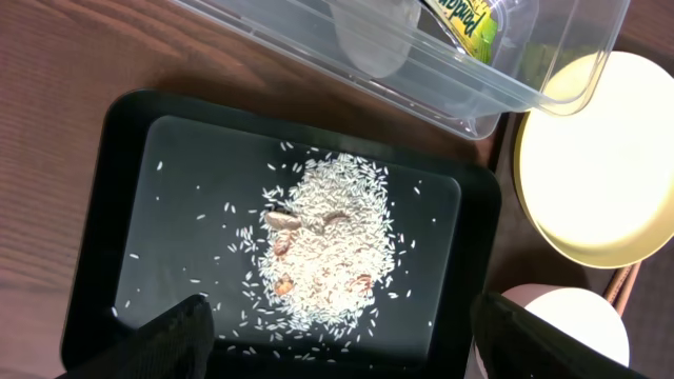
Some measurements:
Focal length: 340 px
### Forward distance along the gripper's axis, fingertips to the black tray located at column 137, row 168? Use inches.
About 6.0 in

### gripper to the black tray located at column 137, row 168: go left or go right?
Left

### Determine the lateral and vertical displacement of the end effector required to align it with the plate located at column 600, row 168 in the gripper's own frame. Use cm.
24.0 cm right and 4.7 cm down

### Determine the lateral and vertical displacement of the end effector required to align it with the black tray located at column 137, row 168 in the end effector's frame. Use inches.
5.6 in left and 0.8 in down

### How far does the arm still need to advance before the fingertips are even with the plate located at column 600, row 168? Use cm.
About 21.8 cm

